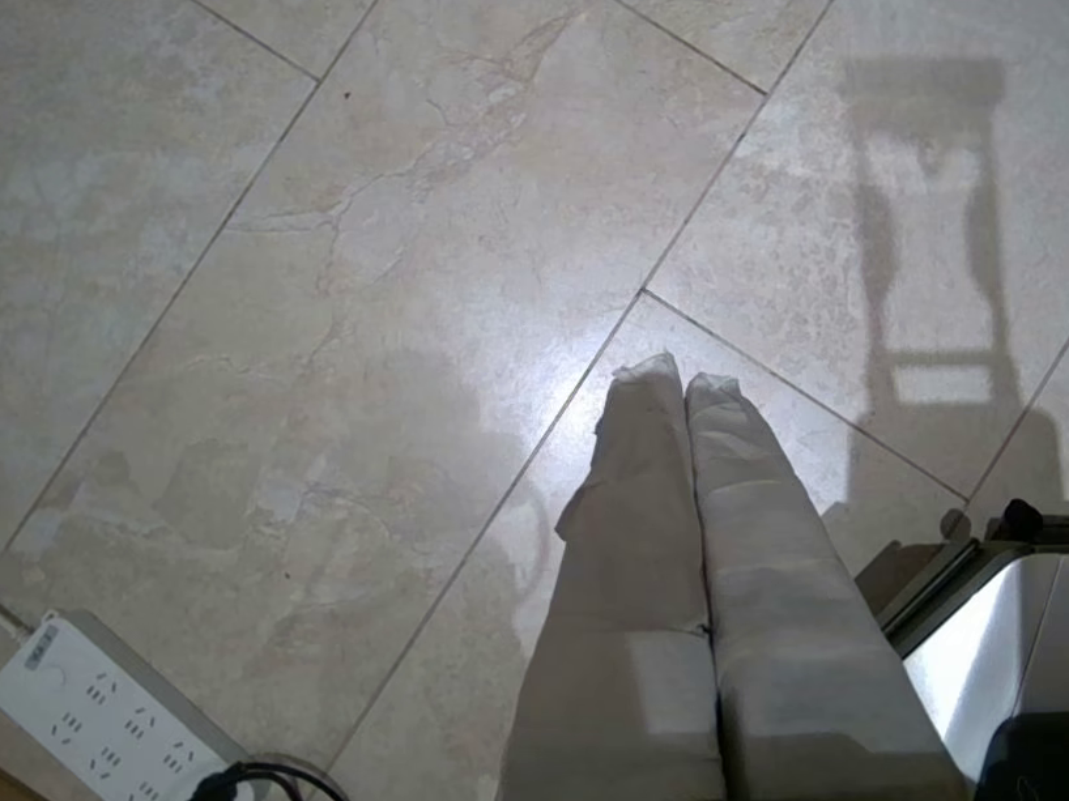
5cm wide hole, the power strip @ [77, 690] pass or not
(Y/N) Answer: N.
